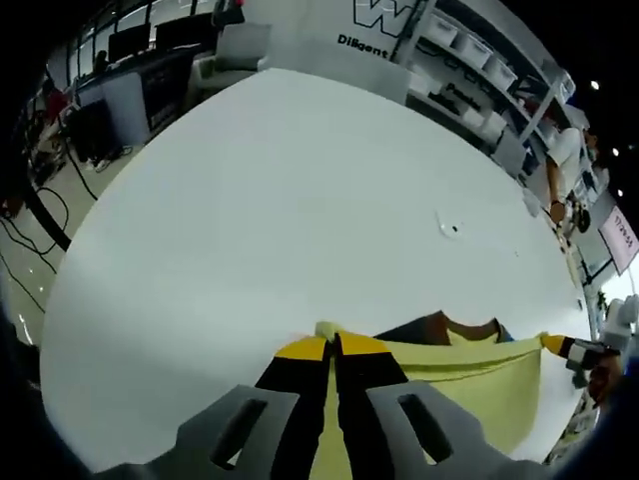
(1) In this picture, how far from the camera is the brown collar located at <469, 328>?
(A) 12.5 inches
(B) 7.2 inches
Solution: B
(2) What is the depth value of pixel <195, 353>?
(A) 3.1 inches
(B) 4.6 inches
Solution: B
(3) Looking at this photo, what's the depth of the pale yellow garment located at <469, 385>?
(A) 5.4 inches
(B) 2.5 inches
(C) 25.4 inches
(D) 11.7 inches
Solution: A
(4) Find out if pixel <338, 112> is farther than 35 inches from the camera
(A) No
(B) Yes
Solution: A
